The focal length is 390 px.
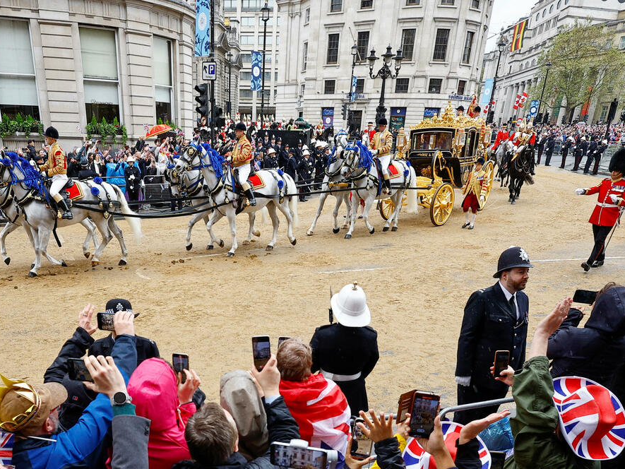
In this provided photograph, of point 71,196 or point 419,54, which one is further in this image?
point 419,54

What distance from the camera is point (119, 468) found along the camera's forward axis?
5.80ft

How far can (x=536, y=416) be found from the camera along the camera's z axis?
1980 mm

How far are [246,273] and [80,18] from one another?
46.1ft

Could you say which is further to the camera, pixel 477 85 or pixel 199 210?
pixel 477 85

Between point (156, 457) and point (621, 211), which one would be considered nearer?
point (156, 457)

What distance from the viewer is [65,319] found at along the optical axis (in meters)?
5.88

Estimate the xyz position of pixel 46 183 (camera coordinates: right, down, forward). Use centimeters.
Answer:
(-547, -105, 776)

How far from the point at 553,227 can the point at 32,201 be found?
44.8ft

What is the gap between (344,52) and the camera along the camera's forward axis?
140 feet

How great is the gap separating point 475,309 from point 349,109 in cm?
4280

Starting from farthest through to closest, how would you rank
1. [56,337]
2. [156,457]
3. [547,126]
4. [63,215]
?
[547,126] > [63,215] > [56,337] > [156,457]

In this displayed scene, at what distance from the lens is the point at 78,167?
11.9 meters

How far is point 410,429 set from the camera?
206 cm

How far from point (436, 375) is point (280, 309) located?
8.73 ft

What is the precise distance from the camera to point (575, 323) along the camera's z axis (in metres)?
3.36

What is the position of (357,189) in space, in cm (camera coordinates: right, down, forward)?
(120, -120, 1040)

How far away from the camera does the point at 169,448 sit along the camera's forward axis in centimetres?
214

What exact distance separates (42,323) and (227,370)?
3.24 meters

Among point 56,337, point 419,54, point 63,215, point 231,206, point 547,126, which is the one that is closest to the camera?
point 56,337

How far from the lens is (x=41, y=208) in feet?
24.9

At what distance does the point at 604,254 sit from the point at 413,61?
37.6 m

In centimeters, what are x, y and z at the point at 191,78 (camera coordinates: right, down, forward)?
(-619, -796, 1947)
